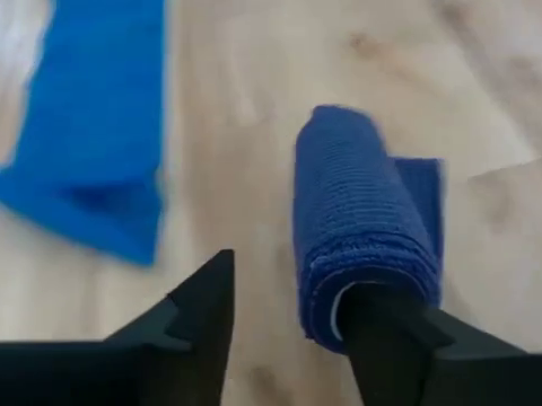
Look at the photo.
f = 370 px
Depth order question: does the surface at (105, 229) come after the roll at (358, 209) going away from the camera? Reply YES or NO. YES
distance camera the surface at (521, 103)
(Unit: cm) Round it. 19 cm, roughly.
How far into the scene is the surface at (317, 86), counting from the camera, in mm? It's about 218 mm away.
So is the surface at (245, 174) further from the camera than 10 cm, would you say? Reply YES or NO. YES
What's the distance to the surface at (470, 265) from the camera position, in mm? Close to 157 mm.
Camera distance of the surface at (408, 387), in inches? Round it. 3 in or so.
